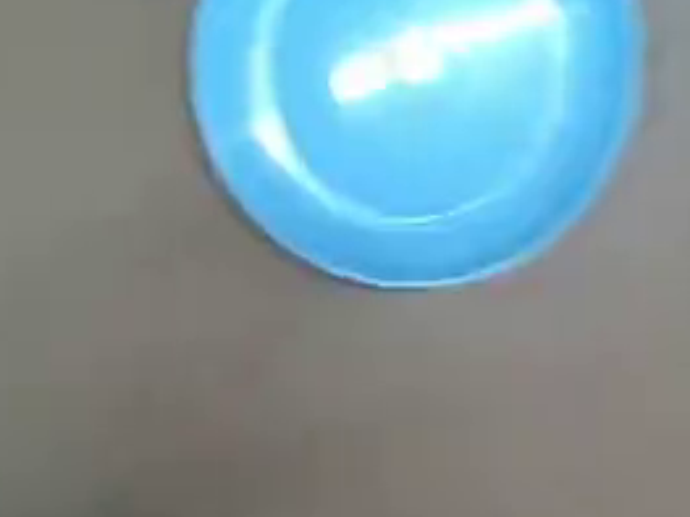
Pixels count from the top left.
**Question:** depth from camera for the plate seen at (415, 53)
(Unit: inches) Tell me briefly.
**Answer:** From where the picture was taken, the plate seen at (415, 53) is about 18.9 inches away.

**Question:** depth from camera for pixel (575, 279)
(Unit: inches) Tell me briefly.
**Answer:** From where the picture was taken, pixel (575, 279) is about 19.6 inches away.

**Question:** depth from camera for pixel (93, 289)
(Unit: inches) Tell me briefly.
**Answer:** From where the picture was taken, pixel (93, 289) is about 19.3 inches away.

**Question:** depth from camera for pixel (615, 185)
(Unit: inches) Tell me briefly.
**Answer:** From where the picture was taken, pixel (615, 185) is about 19.4 inches away.

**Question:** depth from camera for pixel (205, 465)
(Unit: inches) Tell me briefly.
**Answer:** From where the picture was taken, pixel (205, 465) is about 19.7 inches away.

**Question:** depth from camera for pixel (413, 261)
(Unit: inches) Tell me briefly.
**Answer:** From where the picture was taken, pixel (413, 261) is about 18.8 inches away.

